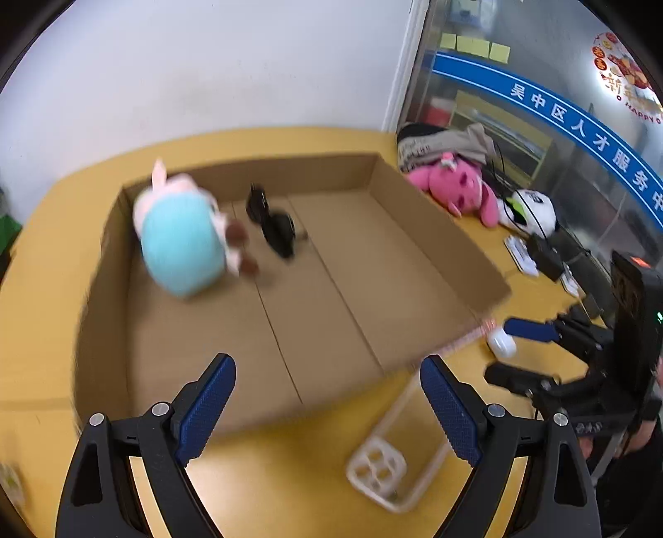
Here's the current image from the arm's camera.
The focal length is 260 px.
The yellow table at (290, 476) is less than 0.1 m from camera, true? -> no
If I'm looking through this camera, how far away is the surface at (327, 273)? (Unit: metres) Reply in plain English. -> Roughly 0.322 m.
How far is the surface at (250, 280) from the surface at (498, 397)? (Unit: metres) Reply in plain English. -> About 0.342 m, straight-line.
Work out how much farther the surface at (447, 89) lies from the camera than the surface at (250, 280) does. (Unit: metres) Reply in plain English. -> Approximately 0.403 m.
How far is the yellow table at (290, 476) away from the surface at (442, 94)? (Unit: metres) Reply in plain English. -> 1.198 m or so.
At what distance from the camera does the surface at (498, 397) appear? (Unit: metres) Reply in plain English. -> I'd estimate 0.242 m.
